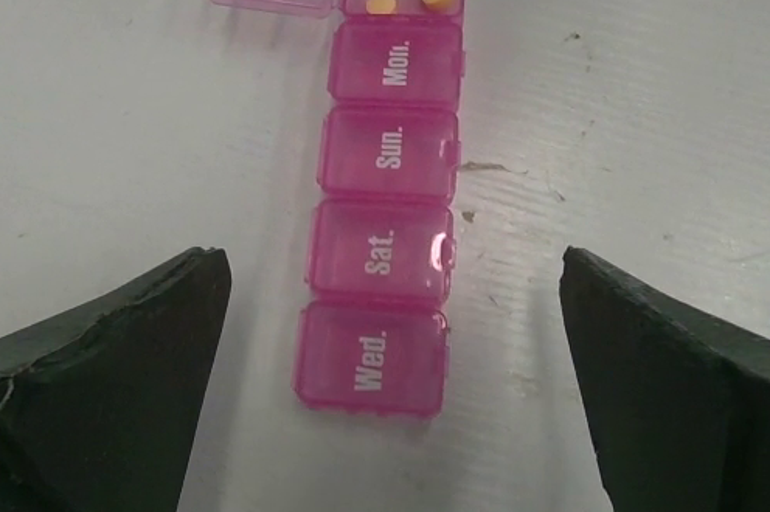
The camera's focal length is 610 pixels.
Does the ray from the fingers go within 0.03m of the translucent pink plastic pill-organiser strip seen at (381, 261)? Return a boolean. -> True
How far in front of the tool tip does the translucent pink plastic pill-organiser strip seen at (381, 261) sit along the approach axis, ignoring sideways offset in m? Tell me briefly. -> Something like 0.009m.
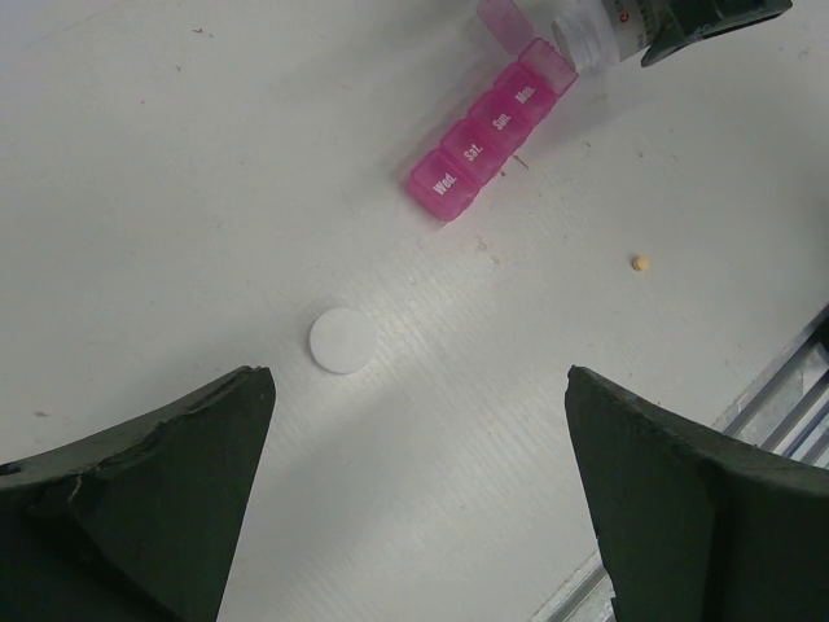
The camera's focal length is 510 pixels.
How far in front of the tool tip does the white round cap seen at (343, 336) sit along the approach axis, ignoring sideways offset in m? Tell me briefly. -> Something like 0.102m.
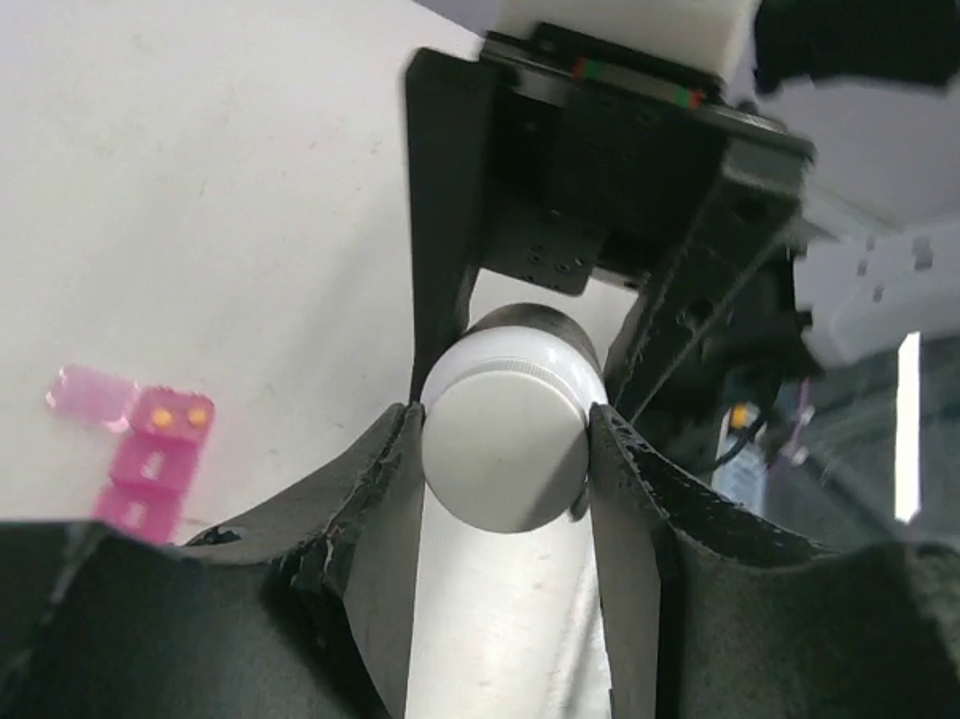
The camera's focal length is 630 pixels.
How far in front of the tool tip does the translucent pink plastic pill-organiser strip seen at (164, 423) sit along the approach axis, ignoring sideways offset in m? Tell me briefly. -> Something like 0.105m.
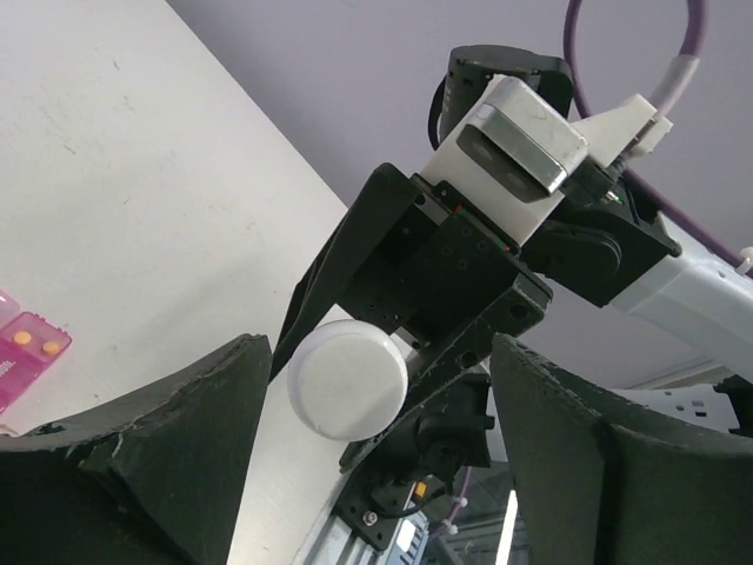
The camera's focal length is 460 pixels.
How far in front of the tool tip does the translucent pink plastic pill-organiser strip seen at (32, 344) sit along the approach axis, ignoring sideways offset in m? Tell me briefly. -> Something like 0.092m.
